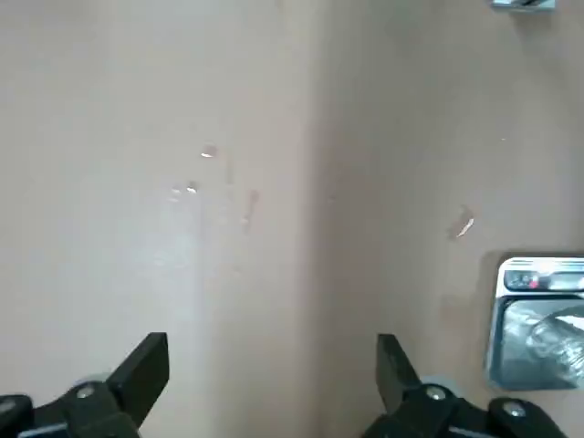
The distance from the spot at pixel (86, 47) to the balance at (538, 319) is 725 millimetres.
The image puts the spot at pixel (109, 325) at a depth of 508 millimetres.
Along the camera's viewing axis, the spot at pixel (86, 47) is 447 millimetres out.
The image puts the balance at (538, 319) at a depth of 512 millimetres.
